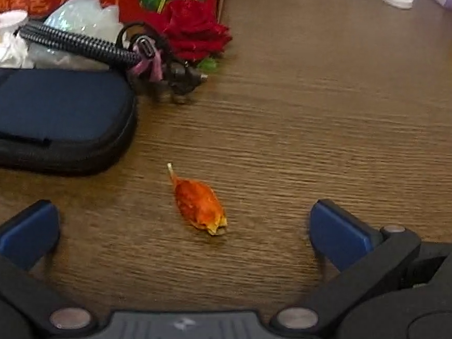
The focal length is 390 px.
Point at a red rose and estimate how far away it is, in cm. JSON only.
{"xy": [189, 25], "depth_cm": 26.2}
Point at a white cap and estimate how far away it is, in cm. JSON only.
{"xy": [397, 0], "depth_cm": 40.9}
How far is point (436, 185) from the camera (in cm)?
17.3
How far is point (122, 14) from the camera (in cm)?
32.6
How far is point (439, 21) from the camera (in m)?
0.382
